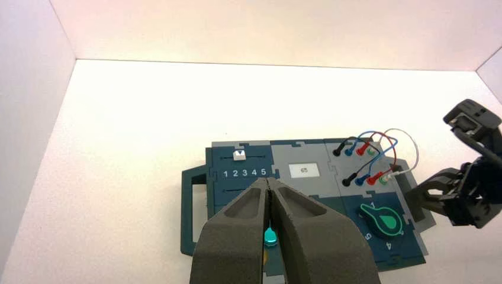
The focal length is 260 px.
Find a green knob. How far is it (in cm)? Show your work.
Pixel: (382, 217)
Edge pixels: (366, 218), (402, 223)
Size in the image = sqrt((402 - 366)^2 + (223 - 218)^2) = 36 px
Actual size ≈ 5.1 cm
Depth = focal length * actual size / size in the image = 260 * 5.1 / 36 = 36.8 cm
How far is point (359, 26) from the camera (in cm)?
60.3
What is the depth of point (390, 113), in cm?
63.7
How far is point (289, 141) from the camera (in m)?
0.449
